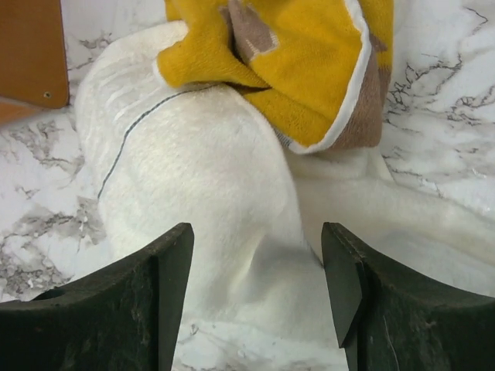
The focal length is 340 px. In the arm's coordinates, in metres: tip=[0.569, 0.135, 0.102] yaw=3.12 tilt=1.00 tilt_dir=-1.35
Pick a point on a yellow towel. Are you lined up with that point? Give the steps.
Yellow towel: at (298, 52)
Going straight down, the gripper lands at: (284, 225)
Error right in the image ≈ 0.011 m
Error up in the image ≈ 0.095 m
Image right, in the arm's axes = (cos(yaw), sin(yaw)) = (cos(3.12), sin(3.12)) = (-1.000, 0.022)
Image up, in the arm's axes = (-sin(yaw), cos(yaw)) = (-0.022, -1.000)
Move = error right × image right + error up × image up = 0.011 × (-1.000, 0.022) + 0.095 × (-0.022, -1.000) = (-0.013, -0.095) m
New position = tip + move = (0.569, 0.135) + (-0.013, -0.095) = (0.556, 0.040) m
Length of the move = √((-0.013)² + (-0.095)²) = 0.096 m
Lined up (within 0.02 m)? 0.096 ≥ 0.02, so no
